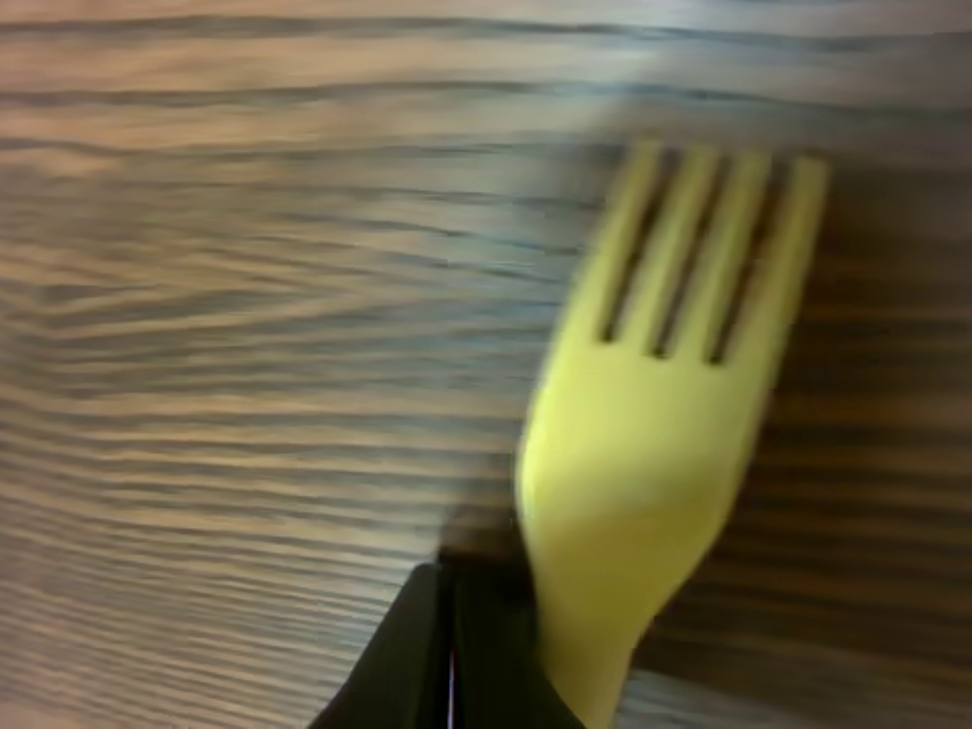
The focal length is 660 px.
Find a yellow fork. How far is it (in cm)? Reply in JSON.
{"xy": [665, 351], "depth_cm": 7.9}
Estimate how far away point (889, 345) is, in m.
0.07
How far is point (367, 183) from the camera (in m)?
0.09
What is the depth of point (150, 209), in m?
0.10
